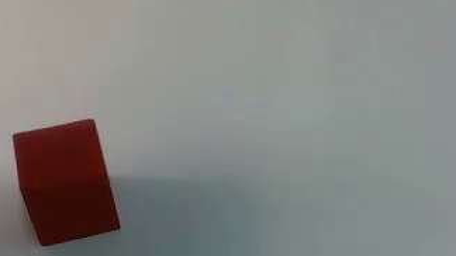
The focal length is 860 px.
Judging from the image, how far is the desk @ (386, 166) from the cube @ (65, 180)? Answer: 20.0cm
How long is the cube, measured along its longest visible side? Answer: 6.7cm
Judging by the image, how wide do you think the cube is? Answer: 4.8cm
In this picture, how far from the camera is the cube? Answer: 48.0cm
